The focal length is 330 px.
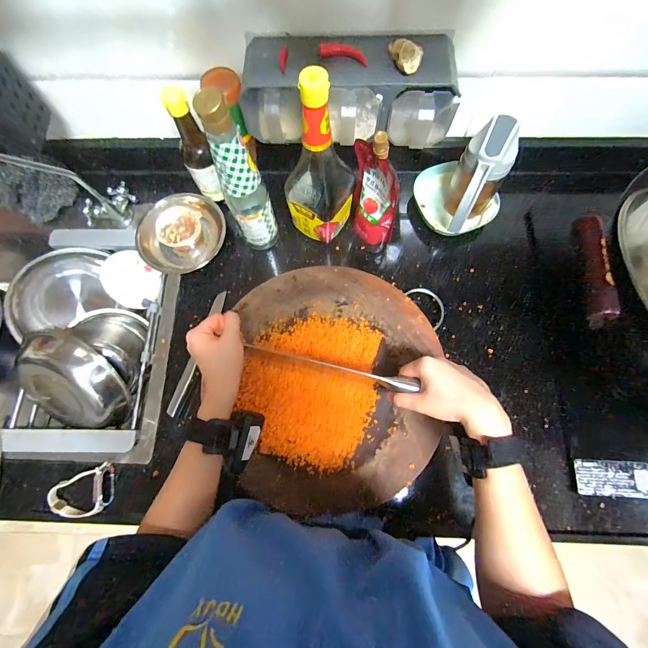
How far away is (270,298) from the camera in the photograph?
501 millimetres

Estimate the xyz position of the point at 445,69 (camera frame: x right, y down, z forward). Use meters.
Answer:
(0.142, -0.298, 0.388)

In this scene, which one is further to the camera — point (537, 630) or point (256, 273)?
point (256, 273)

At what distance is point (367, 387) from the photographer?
45.4cm

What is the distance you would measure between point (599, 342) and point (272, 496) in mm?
482

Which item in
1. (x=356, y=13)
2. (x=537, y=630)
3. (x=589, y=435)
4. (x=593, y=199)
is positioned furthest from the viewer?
(x=593, y=199)

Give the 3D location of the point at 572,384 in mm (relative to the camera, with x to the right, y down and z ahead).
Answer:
(351, 86, 469)

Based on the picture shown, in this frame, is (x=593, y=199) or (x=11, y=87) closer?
(x=11, y=87)

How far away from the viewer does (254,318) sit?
1.615 ft

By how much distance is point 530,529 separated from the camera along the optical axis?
29.2 cm

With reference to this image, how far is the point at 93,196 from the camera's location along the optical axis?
0.545 metres

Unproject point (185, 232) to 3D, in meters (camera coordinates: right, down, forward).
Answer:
(-0.242, -0.161, 0.581)

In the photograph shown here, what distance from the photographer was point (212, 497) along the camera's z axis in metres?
0.348

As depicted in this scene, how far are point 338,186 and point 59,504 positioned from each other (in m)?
0.594

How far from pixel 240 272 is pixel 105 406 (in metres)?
0.289

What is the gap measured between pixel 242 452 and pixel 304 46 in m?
0.487

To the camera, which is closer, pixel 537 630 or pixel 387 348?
pixel 537 630

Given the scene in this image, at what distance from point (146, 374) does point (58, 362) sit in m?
0.115

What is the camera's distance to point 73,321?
1.792ft

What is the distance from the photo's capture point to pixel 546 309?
50.2 centimetres

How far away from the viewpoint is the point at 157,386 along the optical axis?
0.517 meters

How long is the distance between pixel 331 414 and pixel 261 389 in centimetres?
10.2

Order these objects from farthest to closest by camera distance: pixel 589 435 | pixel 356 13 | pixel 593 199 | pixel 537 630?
pixel 593 199 > pixel 589 435 > pixel 356 13 > pixel 537 630
